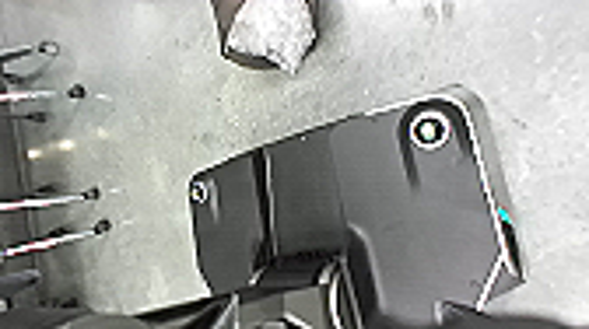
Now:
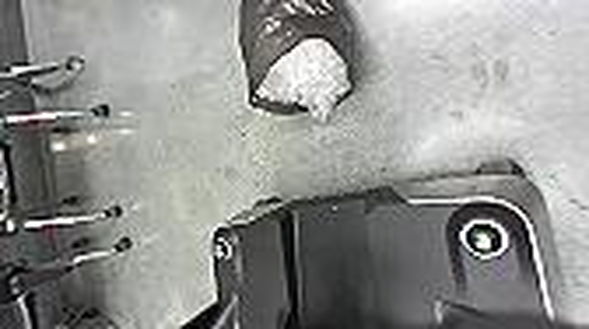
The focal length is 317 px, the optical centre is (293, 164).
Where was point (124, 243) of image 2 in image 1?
[103, 225]
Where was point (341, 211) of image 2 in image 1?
[309, 140]
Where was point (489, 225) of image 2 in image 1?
[432, 118]
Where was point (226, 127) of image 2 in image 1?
[201, 94]
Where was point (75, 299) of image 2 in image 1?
[53, 292]
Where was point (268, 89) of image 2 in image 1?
[238, 40]
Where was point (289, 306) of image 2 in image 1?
[261, 236]
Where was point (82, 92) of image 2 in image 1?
[57, 77]
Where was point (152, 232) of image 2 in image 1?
[131, 211]
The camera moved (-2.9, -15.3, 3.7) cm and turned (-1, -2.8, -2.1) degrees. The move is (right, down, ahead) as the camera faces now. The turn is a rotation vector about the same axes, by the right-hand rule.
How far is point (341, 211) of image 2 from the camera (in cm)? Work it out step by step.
Same point in image 1: (309, 140)
Lens distortion: small
Corrected for the turn = (309, 140) rotated by (1, 2.8, 2.1) degrees = (326, 135)
Parallax in y = 135 - 211 = -76 px
Pixels from centre = 135 - 164 = -29 px
Depth = (focal length * move down - pixels from centre * move ahead) / parallax = (317 * (-15.3) - (-29) * 3.7) / (-76) = (-4850.1 - (-107.3)) / (-76) = -4742.8 / (-76) = 62.4 cm
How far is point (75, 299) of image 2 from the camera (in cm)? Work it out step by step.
Same point in image 1: (53, 292)
Lens distortion: small
Corrected for the turn = (53, 292) rotated by (1, 2.8, 2.1) degrees = (74, 273)
Parallax in y = 273 - 299 = -26 px
Pixels from centre = 273 - 164 = 109 px
Depth = (focal length * move down - pixels from centre * move ahead) / parallax = (317 * (-15.3) - 109 * 3.7) / (-26) = (-4850.1 - 403.3) / (-26) = -5253.4 / (-26) = 202.1 cm
